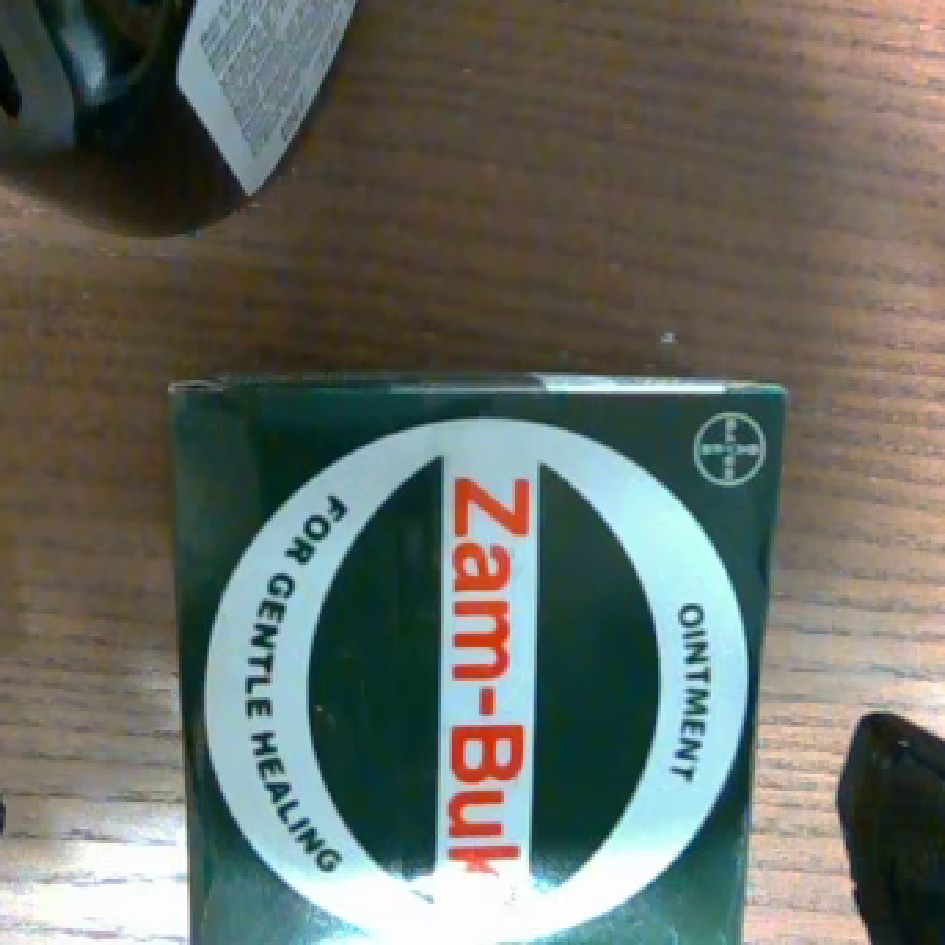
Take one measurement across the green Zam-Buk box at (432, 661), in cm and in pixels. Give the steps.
Physical size ≈ 5.8 cm
Edges: (183, 661), (759, 661)
Size in the image = 759 - 183 = 576 px
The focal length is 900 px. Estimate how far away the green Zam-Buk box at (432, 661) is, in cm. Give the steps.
Depth = focal length · physical size / size in the image = 900 · 5.8 / 576 = 9.1 cm
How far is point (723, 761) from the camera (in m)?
0.092
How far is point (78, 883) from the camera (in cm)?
11.6
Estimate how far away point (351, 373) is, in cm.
11.1
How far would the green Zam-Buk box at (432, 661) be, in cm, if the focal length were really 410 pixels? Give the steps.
Depth = focal length · physical size / size in the image = 410 · 5.8 / 576 = 4.1 cm
